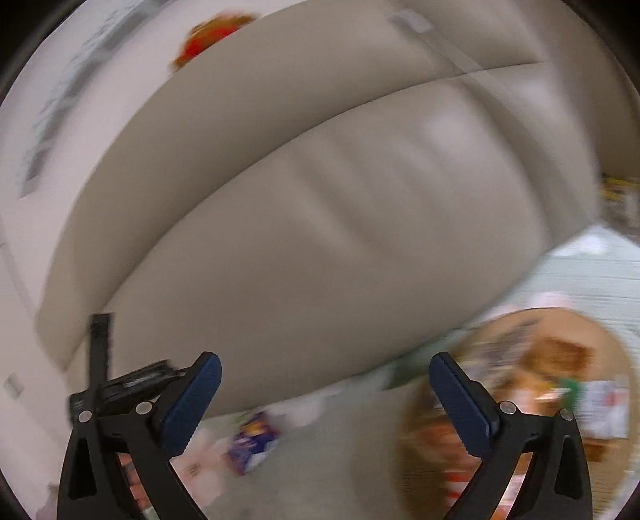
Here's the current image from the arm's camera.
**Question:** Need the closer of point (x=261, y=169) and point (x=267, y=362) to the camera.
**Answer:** Point (x=261, y=169), it seems.

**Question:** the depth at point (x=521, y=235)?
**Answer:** I'd say 28.8 cm.

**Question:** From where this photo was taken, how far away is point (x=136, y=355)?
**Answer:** It's 39.9 cm away.

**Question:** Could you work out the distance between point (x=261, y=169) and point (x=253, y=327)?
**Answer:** The distance is about 22.7 cm.

